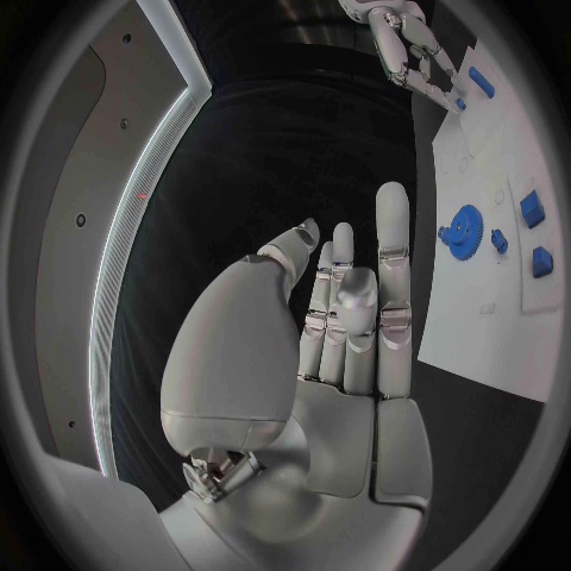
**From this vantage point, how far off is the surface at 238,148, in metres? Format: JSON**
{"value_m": 0.76}

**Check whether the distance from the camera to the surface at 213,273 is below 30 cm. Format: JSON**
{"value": false}

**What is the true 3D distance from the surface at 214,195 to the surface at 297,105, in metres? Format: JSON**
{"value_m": 0.64}

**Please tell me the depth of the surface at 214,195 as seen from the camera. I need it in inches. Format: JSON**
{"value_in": 29}

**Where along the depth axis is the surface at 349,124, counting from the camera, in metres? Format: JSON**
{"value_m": 0.63}

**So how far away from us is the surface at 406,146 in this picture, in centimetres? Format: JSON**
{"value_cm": 55}

